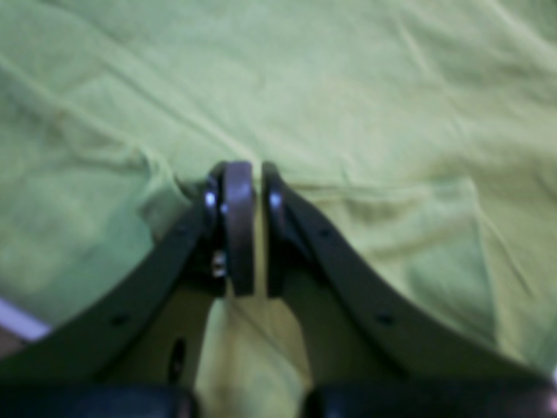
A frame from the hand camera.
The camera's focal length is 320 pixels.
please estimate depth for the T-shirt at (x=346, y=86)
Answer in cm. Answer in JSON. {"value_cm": 14.5}
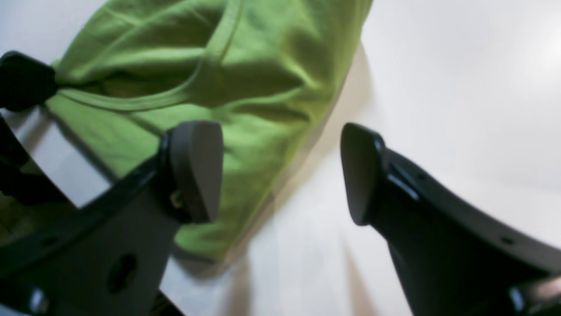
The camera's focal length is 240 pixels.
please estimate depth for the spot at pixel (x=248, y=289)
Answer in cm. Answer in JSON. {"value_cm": 14.8}
